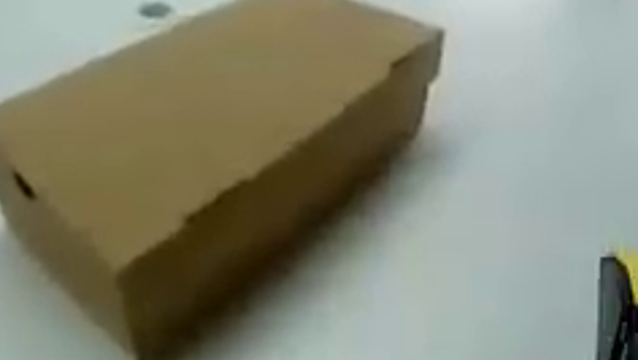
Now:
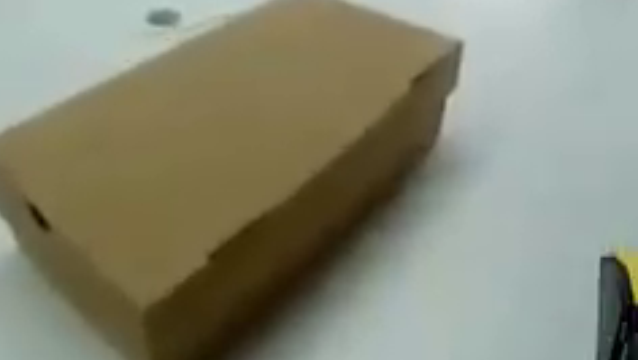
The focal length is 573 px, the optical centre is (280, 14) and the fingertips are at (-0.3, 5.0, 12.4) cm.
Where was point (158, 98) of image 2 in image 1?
[145, 78]
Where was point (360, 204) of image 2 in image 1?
[342, 184]
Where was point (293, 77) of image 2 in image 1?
[276, 59]
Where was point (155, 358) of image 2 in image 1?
[133, 325]
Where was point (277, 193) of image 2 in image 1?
[255, 161]
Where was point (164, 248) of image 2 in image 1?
[142, 216]
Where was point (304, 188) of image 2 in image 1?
[283, 158]
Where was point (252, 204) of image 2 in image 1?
[230, 171]
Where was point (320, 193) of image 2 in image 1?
[300, 166]
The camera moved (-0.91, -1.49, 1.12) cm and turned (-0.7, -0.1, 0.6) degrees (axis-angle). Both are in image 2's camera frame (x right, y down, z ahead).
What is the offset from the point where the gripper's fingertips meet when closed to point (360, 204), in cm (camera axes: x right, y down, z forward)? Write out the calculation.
Same point in image 1: (342, 184)
Lens distortion: too large to triangulate
Estimated depth ≈ 35.5 cm
Right of the camera ≈ 5.2 cm
Down from the camera ≈ 12.3 cm
Offset = (right, down, depth) - fingertips = (5.2, 12.3, 35.5) - (-0.3, 5.0, 12.4) = (5.5, 7.3, 23.1) cm
Is that point where the fingertips would close? no
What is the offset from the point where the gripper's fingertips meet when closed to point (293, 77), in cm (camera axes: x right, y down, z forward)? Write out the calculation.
Same point in image 1: (276, 59)
Lens distortion: small
With the camera's turn undone = (276, 59) rotated by (0.7, 0.1, -0.6) degrees = (277, 52)
Shift in y = 52 - 77 = -25 px
Pixels from centre = 52 - 14 = 38 px
Depth = (focal length * move down - pixels from centre * move ahead) / shift = (573 * (-1.49) - 38 * 1.12) / (-25) = (-853.77 - 42.56) / (-25) = -896.33 / (-25) = 35.9 cm
Right of the camera = (x - centre x) * depth / focal length = (293 - 280) * 35.9 / 573 = 0.8 cm
Down from the camera = (y - centre y) * depth / focal length = (77 - 14) * 35.9 / 573 = 3.9 cm
Offset = (right, down, depth) - fingertips = (0.8, 3.9, 35.9) - (-0.3, 5.0, 12.4) = (1.1, -1.1, 23.5) cm
Is that point where the fingertips would close? no
